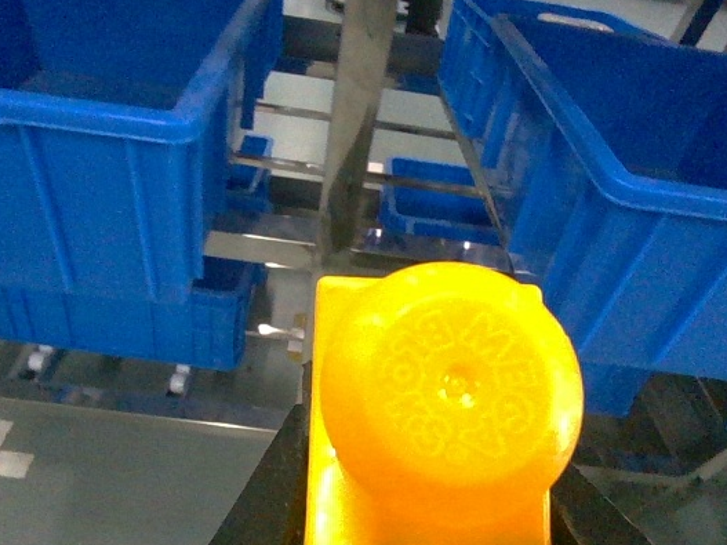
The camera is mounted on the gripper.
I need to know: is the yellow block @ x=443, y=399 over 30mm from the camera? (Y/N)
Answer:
Y
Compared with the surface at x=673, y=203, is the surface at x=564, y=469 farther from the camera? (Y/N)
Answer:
N
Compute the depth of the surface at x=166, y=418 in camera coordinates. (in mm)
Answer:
843mm
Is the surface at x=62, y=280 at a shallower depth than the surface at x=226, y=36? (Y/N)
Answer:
Y
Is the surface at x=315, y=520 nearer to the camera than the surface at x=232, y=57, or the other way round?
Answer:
The surface at x=315, y=520
